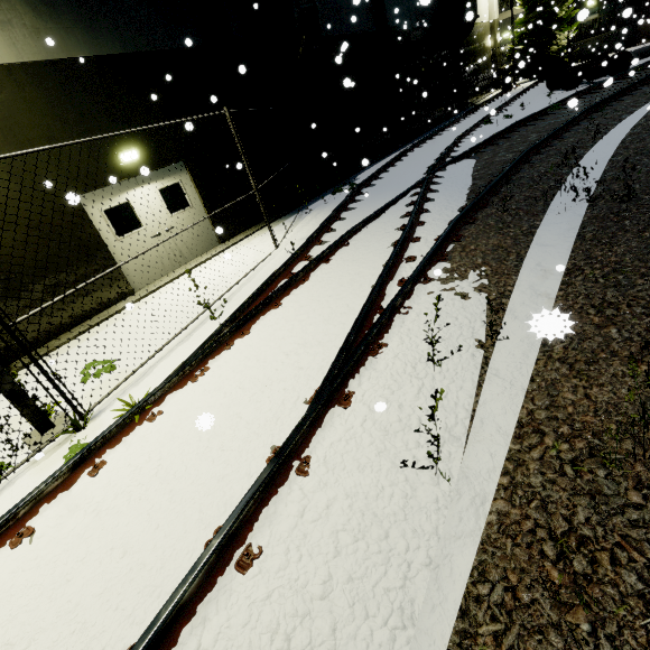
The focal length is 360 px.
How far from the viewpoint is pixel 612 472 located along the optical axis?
223cm

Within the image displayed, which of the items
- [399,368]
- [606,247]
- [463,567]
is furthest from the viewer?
[606,247]

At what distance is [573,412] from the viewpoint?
2688 millimetres

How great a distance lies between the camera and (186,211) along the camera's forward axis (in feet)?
32.8

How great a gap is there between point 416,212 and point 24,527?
712 centimetres

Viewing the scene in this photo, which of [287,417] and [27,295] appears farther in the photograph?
[27,295]

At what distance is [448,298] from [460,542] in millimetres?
2793

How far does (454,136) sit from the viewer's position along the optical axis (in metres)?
15.1

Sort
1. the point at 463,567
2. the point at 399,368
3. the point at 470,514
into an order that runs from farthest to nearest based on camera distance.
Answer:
the point at 399,368 > the point at 470,514 > the point at 463,567

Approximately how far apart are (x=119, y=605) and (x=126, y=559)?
1.05ft

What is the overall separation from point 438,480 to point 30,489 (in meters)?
3.87

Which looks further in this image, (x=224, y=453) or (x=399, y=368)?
(x=399, y=368)

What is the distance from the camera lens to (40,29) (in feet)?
23.1

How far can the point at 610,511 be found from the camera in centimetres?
206

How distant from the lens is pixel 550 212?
6.05 metres

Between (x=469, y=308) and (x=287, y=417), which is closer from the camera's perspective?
(x=287, y=417)

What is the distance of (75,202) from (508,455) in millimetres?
5515

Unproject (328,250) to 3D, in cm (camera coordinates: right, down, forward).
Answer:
(7, -140, 667)

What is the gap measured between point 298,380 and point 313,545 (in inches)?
67.0

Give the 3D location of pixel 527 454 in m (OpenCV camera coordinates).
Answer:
(1.41, 0.90, 2.55)

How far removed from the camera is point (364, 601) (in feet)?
6.69

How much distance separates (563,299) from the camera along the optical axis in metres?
3.91

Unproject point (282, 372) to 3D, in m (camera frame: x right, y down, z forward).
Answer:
(-0.47, 0.53, 3.99)
